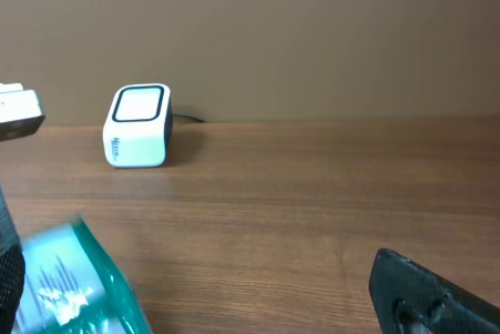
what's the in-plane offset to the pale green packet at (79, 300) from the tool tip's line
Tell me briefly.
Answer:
Shift 7.9 cm to the left and 13.0 cm down.
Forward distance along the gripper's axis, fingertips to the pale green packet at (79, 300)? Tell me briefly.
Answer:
It's 9.9 cm.
